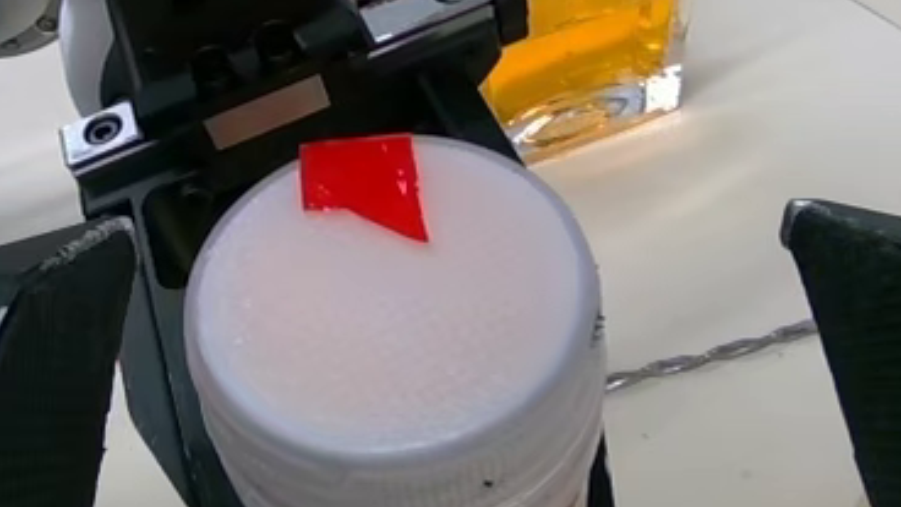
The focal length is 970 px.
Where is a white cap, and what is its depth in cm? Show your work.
Location: (400, 390)
Opposite edges: (205, 407), (596, 326)
Size in the image = √((596 - 205)² + (407 - 326)²) = 399 px
Real size ≈ 3.3 cm
Depth = focal length × real size / size in the image = 970 × 3.3 / 399 = 8.0 cm
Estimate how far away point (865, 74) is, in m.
0.403
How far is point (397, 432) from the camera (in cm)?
7.5
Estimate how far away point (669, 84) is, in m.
0.390
